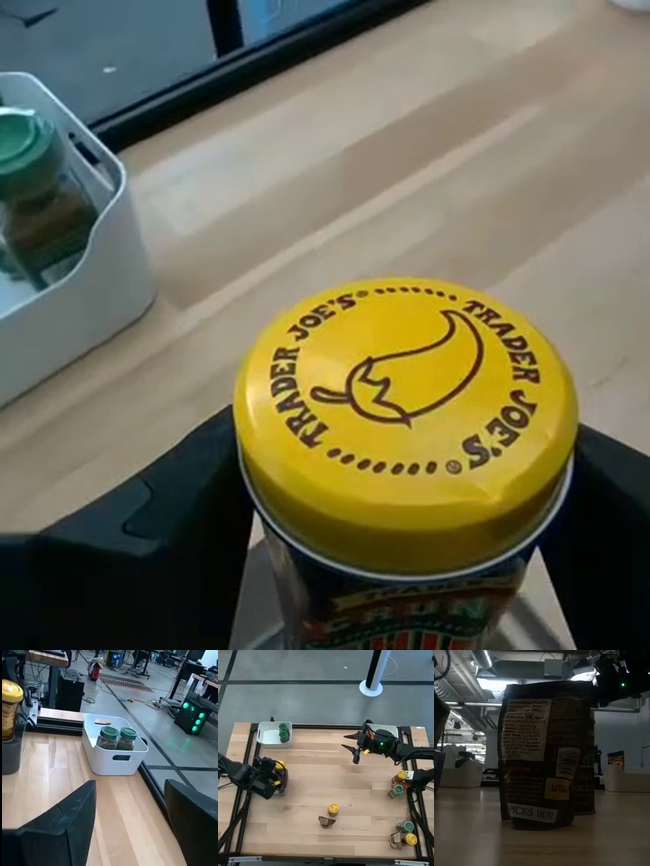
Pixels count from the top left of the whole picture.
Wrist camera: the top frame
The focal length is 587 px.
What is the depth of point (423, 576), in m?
0.07
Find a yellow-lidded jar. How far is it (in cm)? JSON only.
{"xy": [405, 407], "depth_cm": 7.9}
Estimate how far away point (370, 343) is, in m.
0.09
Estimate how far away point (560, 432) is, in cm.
7.6
